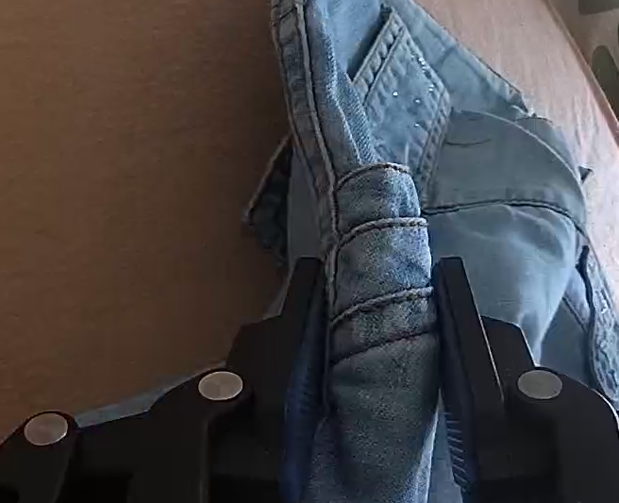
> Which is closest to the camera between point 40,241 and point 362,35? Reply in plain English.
Between point 40,241 and point 362,35, the one more in the foreground is point 40,241.
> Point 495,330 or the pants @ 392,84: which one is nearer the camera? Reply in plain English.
In the depth comparison of point 495,330 and the pants @ 392,84, the closer one is point 495,330.
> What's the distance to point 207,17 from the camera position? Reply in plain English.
From the viewpoint of this photo, point 207,17 is 18.2cm away.
